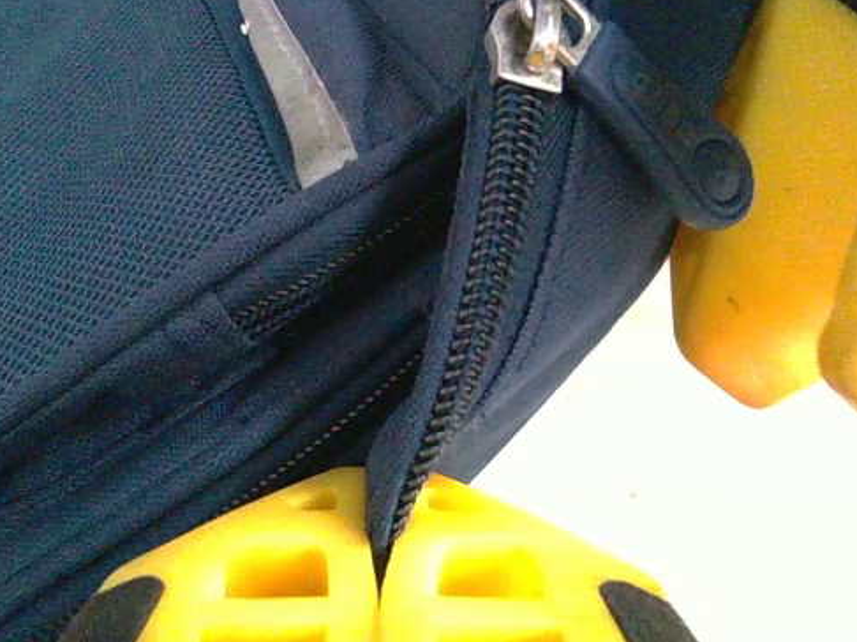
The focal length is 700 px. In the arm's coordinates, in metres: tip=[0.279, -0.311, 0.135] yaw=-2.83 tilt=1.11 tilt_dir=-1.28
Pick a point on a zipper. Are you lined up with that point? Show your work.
Zipper: at (484, 268)
Where the gripper would land if lowered straight down: (380, 507)
Error right in the picture ≈ 0.011 m
Error up in the picture ≈ 0.022 m
Picture right, in the arm's axes = (cos(yaw), sin(yaw)) = (cos(-2.83), sin(-2.83)) = (-0.952, -0.307)
Picture up, in the arm's axes = (-sin(yaw), cos(yaw)) = (0.307, -0.952)
Move = error right × picture right + error up × picture up = 0.011 × (-0.952, -0.307) + 0.022 × (0.307, -0.952) = (-0.004, -0.024) m
Goal = tip + move = (0.279, -0.311) + (-0.004, -0.024) = (0.275, -0.335) m
Distance to move = √((-0.004)² + (-0.024)²) = 0.024 m
Lined up (within 0.02 m)? 0.024 ≥ 0.02, so no
